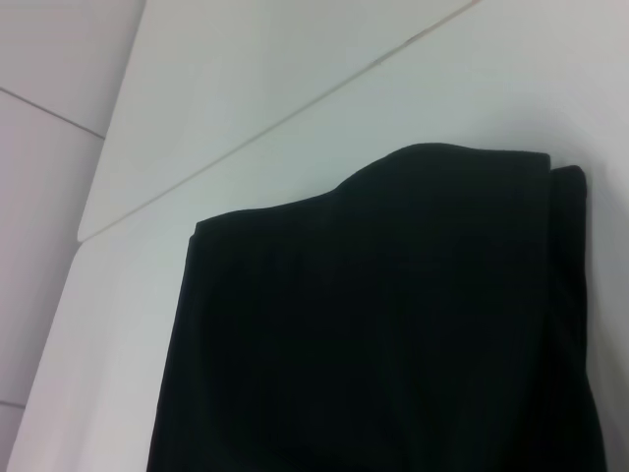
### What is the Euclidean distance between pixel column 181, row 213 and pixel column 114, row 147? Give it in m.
0.307 m

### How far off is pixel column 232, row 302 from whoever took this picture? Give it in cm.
31.8 cm

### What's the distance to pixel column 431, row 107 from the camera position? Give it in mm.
337 mm

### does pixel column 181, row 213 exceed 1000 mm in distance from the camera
No

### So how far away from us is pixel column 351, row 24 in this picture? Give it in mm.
442 mm

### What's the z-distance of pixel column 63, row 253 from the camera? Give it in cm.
82.1 cm

